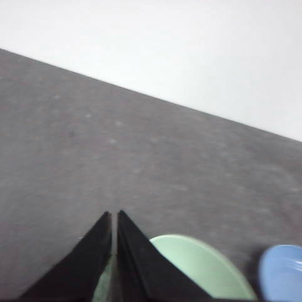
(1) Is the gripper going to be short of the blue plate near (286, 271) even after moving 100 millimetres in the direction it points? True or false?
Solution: True
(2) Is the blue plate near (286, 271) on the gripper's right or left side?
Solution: Right
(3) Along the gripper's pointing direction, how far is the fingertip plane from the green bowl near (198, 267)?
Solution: 15.0 centimetres
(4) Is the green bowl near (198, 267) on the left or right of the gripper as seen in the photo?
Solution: Right
